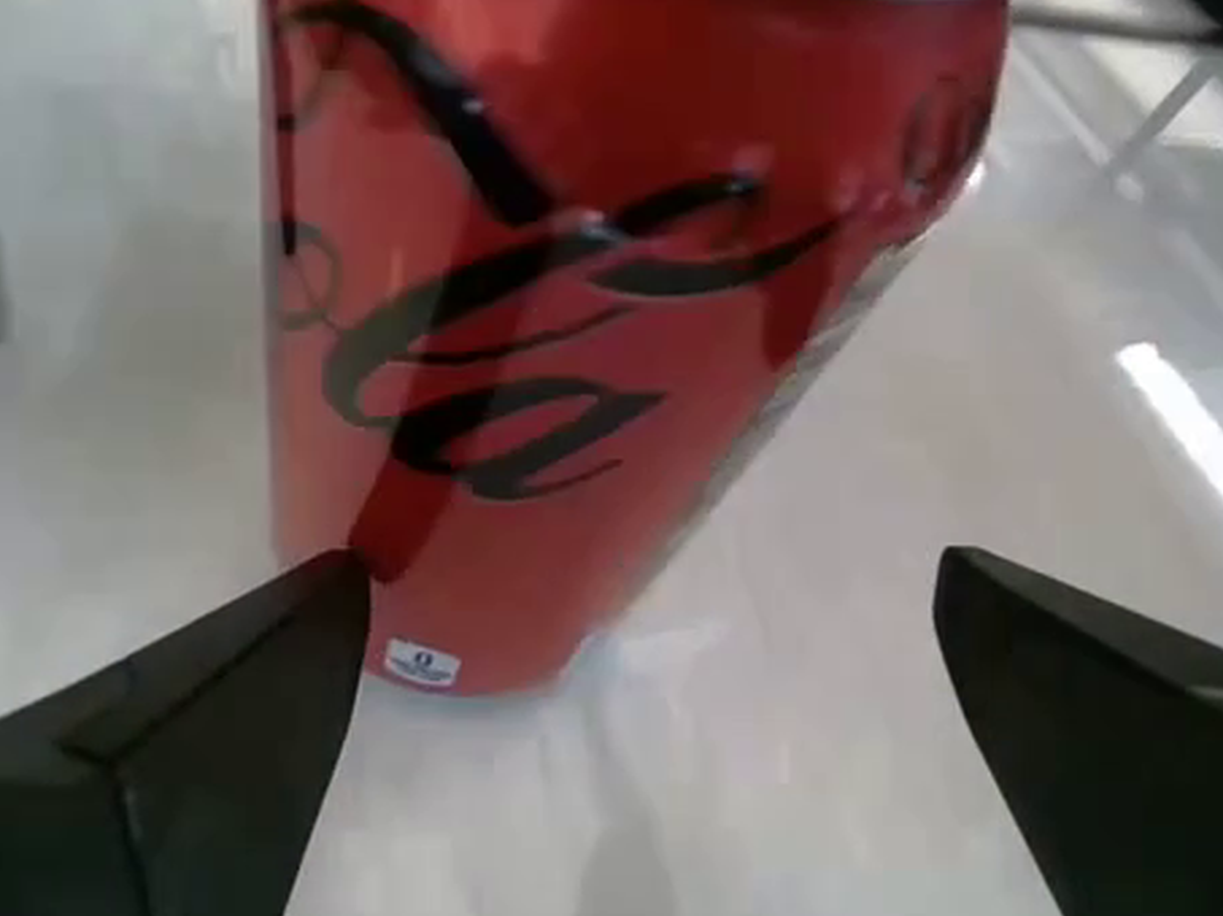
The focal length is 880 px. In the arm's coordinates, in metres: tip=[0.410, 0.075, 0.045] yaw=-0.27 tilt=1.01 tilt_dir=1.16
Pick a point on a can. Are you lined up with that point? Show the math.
Can: pixel (581, 314)
Going straight down, the gripper lands at: (663, 598)
Offset right in the picture: about -0.020 m
Offset up in the picture: about 0.002 m
Picture right, in the arm's axes = (cos(yaw), sin(yaw)) = (cos(-0.27), sin(-0.27)) = (0.964, -0.267)
Picture up, in the arm's axes = (-sin(yaw), cos(yaw)) = (0.267, 0.964)
Move = offset right * picture right + offset up * picture up = -0.020 * (0.964, -0.267) + 0.002 * (0.267, 0.964) = (-0.019, 0.007) m
Goal = tip + move = (0.410, 0.075) + (-0.019, 0.007) = (0.391, 0.082) m
Length of the move = sqrt((-0.019)^2 + 0.007^2) = 0.02025 m
Lined up (within 0.02 m)? 0.02025 >= 0.02, so no
